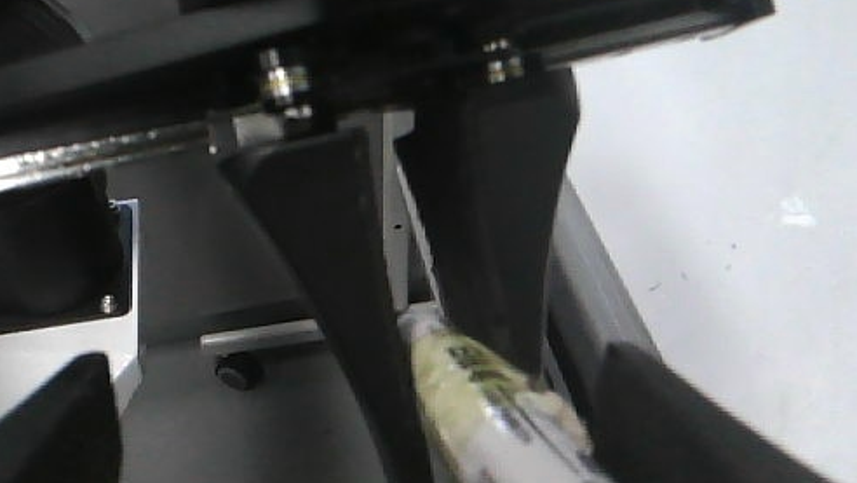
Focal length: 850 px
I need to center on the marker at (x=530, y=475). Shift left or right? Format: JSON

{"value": "right"}

